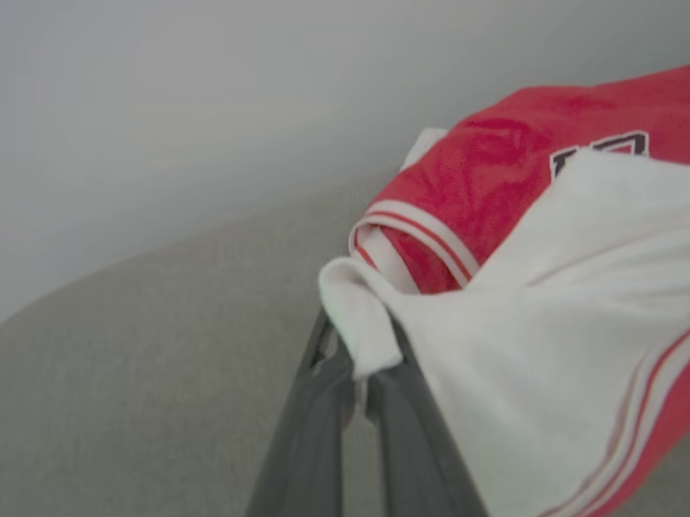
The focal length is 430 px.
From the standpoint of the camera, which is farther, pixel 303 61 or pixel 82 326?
pixel 303 61

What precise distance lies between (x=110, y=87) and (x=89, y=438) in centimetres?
27.8

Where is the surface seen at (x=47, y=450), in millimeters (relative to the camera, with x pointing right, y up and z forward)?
(-164, -106, 239)

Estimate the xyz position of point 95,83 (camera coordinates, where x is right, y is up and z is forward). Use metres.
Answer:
(-0.210, 0.148, 0.351)

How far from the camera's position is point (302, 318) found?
0.820 feet

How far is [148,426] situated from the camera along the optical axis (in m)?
0.232

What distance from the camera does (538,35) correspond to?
37.9 cm

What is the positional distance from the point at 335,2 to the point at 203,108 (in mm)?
151

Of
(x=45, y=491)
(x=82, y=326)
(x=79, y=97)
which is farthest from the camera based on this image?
(x=79, y=97)

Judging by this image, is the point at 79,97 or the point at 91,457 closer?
the point at 91,457

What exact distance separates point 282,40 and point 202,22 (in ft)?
0.211

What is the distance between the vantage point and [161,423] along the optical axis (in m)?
0.232

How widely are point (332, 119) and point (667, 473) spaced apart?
365 mm

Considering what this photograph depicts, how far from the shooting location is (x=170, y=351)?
257mm

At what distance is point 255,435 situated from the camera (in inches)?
8.54

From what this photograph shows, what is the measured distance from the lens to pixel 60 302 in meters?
0.306

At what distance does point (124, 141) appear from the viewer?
0.398 metres

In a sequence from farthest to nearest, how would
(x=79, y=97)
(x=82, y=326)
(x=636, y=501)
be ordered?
(x=79, y=97) → (x=82, y=326) → (x=636, y=501)

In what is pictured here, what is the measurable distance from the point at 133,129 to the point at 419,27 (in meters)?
0.276

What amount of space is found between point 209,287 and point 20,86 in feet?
0.815

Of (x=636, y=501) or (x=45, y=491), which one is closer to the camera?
(x=636, y=501)

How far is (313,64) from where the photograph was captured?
36.8 cm

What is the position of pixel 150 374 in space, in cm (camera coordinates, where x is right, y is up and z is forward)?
(-11.2, -6.7, 25.1)
